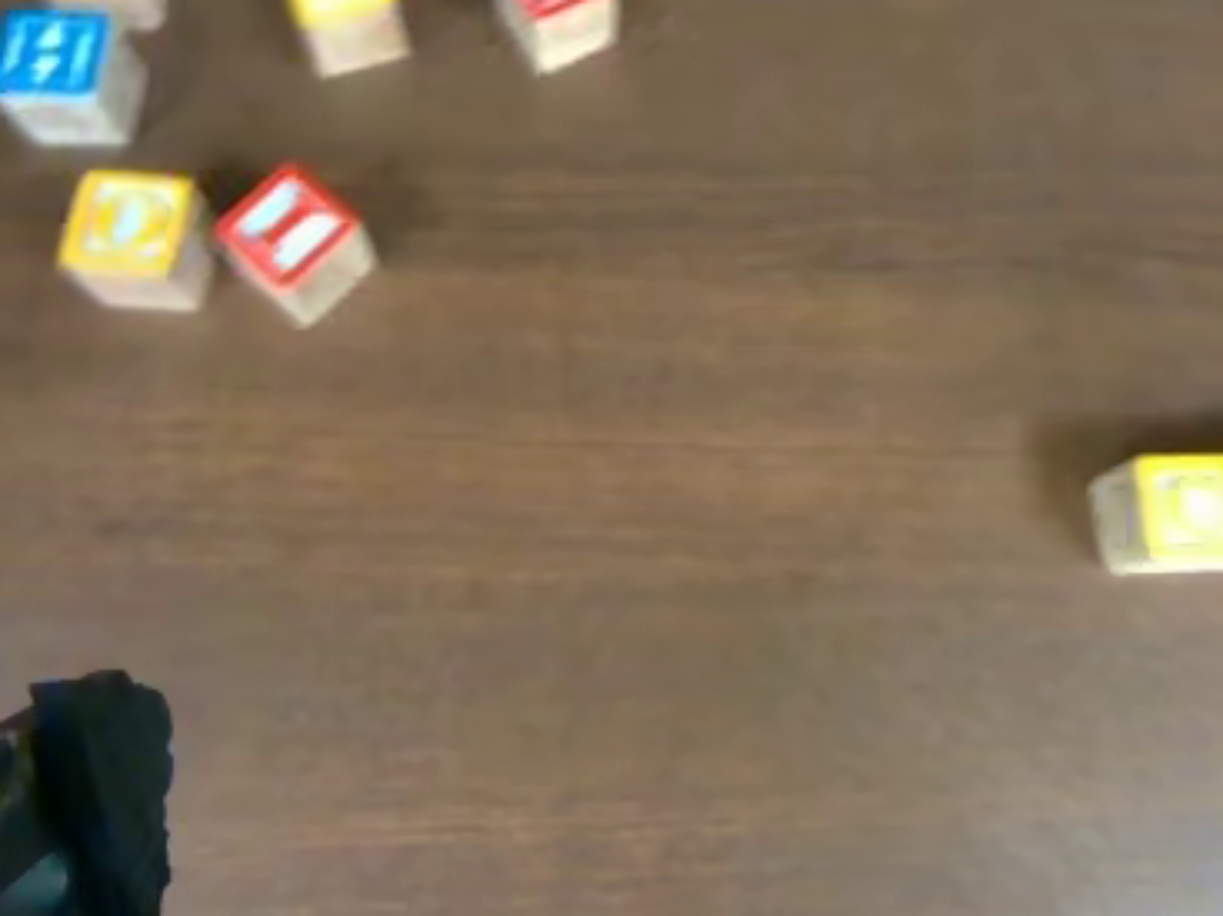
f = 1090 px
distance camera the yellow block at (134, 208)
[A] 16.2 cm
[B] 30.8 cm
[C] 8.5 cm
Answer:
[B]
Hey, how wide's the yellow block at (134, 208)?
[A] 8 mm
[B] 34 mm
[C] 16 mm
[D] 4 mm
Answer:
[B]
